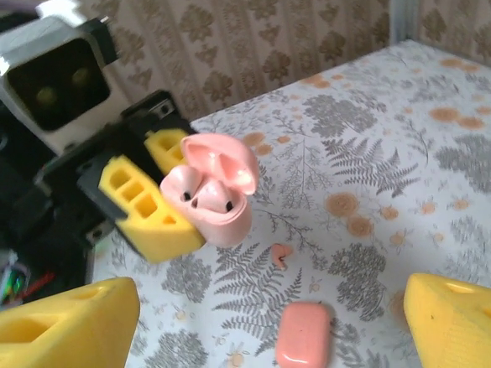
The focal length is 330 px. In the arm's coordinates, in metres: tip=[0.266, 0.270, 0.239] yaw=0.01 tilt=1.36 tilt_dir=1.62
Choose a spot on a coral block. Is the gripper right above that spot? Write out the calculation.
Coral block: at (304, 347)
Where the gripper would land: below the image
Offset right in the image ≈ -0.012 m
Offset up in the image ≈ 0.071 m
Image right, in the arm's axes = (cos(yaw), sin(yaw)) = (cos(0.01), sin(0.01)) = (1.000, 0.010)
Image up, in the arm's axes = (-sin(yaw), cos(yaw)) = (-0.010, 1.000)
Move = offset right · image right + offset up · image up = -0.012 · (1.000, 0.010) + 0.071 · (-0.010, 1.000) = (-0.013, 0.071) m
Goal = tip + move = (0.266, 0.270) + (-0.013, 0.071) = (0.253, 0.341) m
Distance to move = √((-0.013)² + 0.071²) = 0.072 m
Lined up (within 0.02 m)? 0.072 ≥ 0.02, so no
